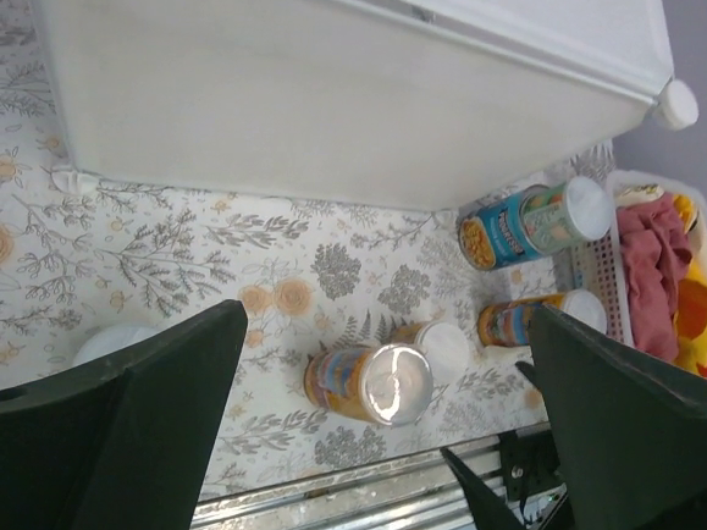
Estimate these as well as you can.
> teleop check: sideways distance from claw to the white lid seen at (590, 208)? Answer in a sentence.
In the left-right direction, the white lid seen at (590, 208) is displaced from the claw by 8.2 inches to the right.
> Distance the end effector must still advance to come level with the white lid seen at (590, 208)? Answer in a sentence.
The gripper's remaining advance to be level with the white lid seen at (590, 208) is 10.6 inches.
